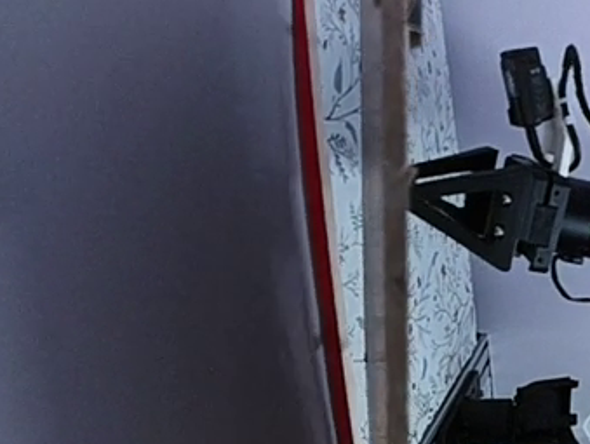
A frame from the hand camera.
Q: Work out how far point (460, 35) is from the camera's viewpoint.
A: 81.6 cm or so.
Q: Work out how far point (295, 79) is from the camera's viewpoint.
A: 38.8 cm or so.
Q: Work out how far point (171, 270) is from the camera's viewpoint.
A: 27.0 cm or so.
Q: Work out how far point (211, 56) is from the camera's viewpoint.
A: 30.8 cm or so.
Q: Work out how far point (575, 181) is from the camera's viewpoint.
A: 37.5 cm or so.
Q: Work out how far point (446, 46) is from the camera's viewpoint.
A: 82.5 cm or so.
